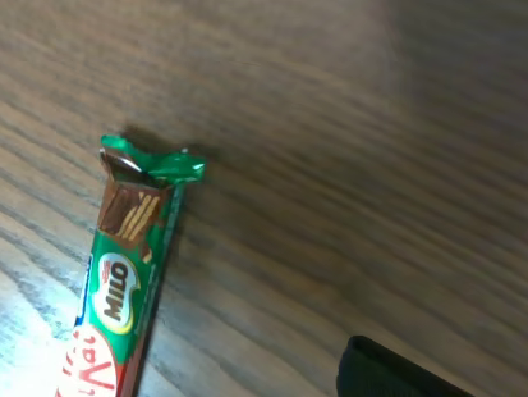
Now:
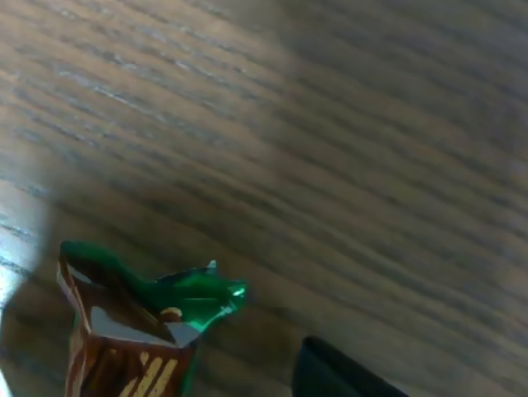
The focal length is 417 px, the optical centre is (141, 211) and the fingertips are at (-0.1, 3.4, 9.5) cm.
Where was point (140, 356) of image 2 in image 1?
[138, 194]
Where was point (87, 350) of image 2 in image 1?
[110, 188]
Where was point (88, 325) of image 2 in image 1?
[112, 178]
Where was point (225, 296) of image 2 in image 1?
[190, 168]
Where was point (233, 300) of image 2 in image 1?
[195, 173]
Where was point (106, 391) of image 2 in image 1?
[120, 213]
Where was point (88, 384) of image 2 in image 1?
[110, 209]
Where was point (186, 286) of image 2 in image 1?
[167, 161]
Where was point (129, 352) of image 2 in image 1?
[133, 191]
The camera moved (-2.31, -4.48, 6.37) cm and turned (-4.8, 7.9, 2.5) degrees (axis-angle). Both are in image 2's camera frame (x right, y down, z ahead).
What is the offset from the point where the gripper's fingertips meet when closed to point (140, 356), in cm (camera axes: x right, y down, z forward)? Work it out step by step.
In image 1: (138, 194)
Lens distortion: small
Corrected for the turn = (138, 194) rotated by (4.8, -7.9, -2.5) degrees = (78, 160)
Disparity in y = 160 − 356 = -196 px
Pixels from centre = 160 − 211 = -51 px
Depth = (focal length × move down − pixels from centre × move ahead) ÷ disparity = (417 × (-4.48) − (-51) × 6.37) ÷ (-196) = (-1868.16 − (-324.87)) ÷ (-196) = -1543.29 ÷ (-196) = 7.9 cm
Right of the camera = (x − centre x) × depth ÷ focal length = (140 − 141) × 7.9 ÷ 417 = 0.0 cm
Down from the camera = (y − centre y) × depth ÷ focal length = (356 − 211) × 7.9 ÷ 417 = 2.7 cm
From the fingertips = (right, down, depth) − fingertips = (0.0, 2.7, 7.9) − (-0.1, 3.4, 9.5) = (0.1, -0.7, -1.6) cm
Between the fingers? maybe
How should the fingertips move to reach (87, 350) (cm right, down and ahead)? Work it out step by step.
In image 1: (110, 188)
Lens distortion: small
Corrected for the turn = (110, 188) rotated by (4.8, -7.9, -2.5) degrees = (49, 155)
Disparity in y = 155 − 350 = -195 px
Pixels from centre = 155 − 211 = -56 px
Depth = (focal length × move down − pixels from centre × move ahead) ÷ disparity = (417 × (-4.48) − (-56) × 6.37) ÷ (-195) = (-1868.16 − (-356.72)) ÷ (-195) = -1511.44 ÷ (-195) = 7.8 cm
Right of the camera = (x − centre x) × depth ÷ focal length = (87 − 141) × 7.8 ÷ 417 = -1.0 cm
Down from the camera = (y − centre y) × depth ÷ focal length = (350 − 211) × 7.8 ÷ 417 = 2.6 cm
From the fingertips = (right, down, depth) − fingertips = (-1.0, 2.6, 7.8) − (-0.1, 3.4, 9.5) = (-0.9, -0.8, -1.7) cm
Between the fingers? maybe
